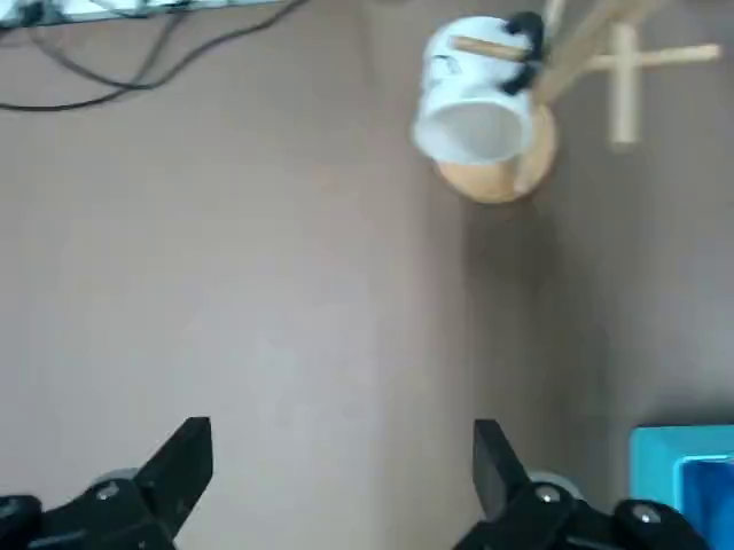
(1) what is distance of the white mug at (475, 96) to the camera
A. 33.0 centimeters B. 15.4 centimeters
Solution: A
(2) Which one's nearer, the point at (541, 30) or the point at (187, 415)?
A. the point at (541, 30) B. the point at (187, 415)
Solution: A
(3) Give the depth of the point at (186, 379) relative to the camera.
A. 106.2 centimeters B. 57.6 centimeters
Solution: B
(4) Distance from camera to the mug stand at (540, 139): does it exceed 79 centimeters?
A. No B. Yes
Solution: A
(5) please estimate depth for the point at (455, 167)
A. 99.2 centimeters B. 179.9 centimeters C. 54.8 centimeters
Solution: C
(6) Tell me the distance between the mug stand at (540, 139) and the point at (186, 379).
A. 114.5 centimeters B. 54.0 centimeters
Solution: B
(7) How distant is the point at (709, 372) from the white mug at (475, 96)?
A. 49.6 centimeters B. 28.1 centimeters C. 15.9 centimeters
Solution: A
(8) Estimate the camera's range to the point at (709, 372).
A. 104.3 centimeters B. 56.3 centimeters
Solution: B
